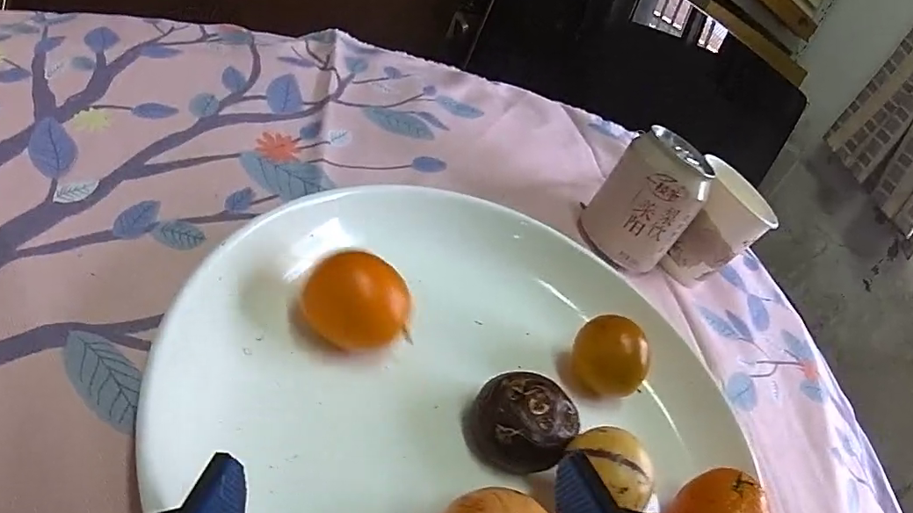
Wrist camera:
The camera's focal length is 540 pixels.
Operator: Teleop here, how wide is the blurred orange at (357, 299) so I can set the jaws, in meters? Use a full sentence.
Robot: The breadth of the blurred orange at (357, 299) is about 0.042m.
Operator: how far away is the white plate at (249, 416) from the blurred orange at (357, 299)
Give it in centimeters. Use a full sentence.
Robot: The white plate at (249, 416) lies at a distance from the blurred orange at (357, 299) of about 5.5cm.
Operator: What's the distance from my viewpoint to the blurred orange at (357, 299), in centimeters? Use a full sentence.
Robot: The camera is separated from the blurred orange at (357, 299) by 19.1cm.
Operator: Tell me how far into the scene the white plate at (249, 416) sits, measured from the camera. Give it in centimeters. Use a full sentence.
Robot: Looking through the camera, the white plate at (249, 416) is about 17.2cm away.
